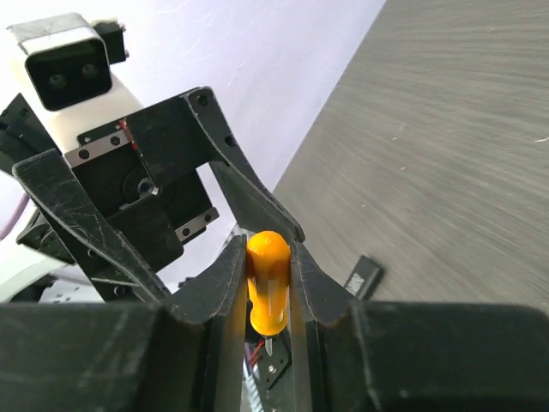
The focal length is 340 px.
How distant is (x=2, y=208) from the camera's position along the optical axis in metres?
0.637

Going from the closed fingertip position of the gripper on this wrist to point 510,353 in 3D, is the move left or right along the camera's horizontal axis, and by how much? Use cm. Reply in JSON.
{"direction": "right", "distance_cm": 2.4}

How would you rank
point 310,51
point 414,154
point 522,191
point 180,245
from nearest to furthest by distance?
point 180,245 → point 522,191 → point 414,154 → point 310,51

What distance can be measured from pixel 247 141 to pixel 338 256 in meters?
0.359

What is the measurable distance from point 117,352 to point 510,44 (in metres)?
0.463

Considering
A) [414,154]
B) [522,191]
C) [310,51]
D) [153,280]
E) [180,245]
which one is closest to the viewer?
[153,280]

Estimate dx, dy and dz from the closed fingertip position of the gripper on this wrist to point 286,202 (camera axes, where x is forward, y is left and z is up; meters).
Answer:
(0.499, -0.024, 0.023)

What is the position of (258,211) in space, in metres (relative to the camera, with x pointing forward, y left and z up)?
(0.214, 0.011, -0.004)

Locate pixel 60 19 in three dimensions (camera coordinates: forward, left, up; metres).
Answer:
(0.181, 0.117, 0.101)

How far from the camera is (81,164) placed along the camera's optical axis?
0.674ft

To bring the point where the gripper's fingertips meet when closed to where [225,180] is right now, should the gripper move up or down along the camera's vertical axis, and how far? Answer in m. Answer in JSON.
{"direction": "up", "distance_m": 0.035}

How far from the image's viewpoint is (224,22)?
2.010 feet

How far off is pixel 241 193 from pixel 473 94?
1.028ft

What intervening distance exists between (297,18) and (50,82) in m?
0.570

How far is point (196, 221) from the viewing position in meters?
0.253

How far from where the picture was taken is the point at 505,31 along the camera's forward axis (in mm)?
370

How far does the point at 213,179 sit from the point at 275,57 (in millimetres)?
293

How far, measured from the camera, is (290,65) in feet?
2.223

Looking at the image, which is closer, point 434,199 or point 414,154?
point 434,199

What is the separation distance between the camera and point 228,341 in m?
0.068

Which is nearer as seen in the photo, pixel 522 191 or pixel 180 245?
pixel 180 245

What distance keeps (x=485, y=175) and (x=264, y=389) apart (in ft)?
1.333

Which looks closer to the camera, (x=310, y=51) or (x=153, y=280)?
(x=153, y=280)

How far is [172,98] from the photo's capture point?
8.79 inches

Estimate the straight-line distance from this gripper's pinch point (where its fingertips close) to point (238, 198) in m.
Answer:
0.083

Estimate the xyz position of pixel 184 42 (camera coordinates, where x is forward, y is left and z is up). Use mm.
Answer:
(610, 166, 298)

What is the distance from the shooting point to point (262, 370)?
0.506m
